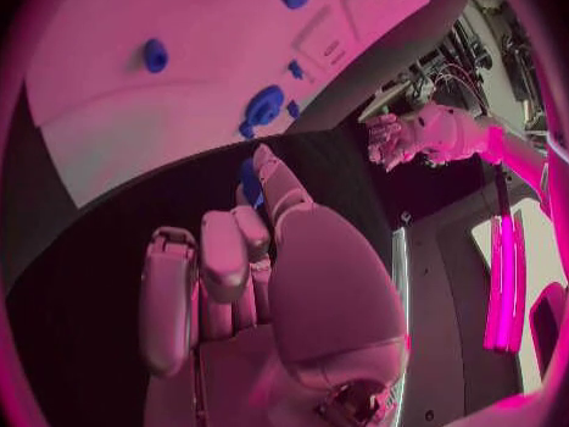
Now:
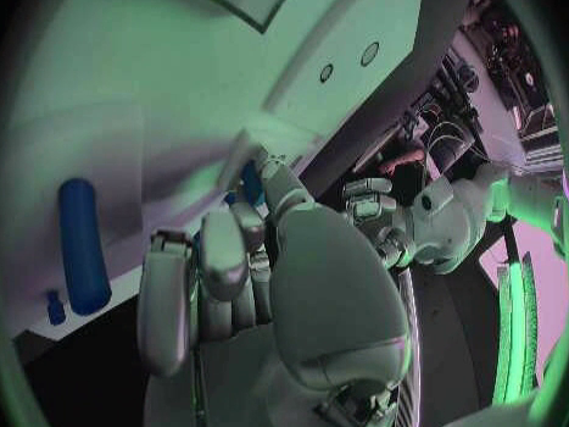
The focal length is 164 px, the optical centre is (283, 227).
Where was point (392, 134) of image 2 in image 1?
[401, 89]
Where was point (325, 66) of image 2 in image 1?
out of view
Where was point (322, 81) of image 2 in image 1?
out of view
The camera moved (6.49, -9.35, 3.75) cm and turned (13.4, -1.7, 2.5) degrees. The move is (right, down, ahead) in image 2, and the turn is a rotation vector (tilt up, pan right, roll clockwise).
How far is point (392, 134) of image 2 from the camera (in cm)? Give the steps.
Match in image 1: (401, 89)
Lens distortion: too large to triangulate
Estimated depth ≈ 118.0 cm
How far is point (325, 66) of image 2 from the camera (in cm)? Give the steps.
Match in image 1: out of view, so can't triangulate
Estimated depth ≈ 8.6 cm
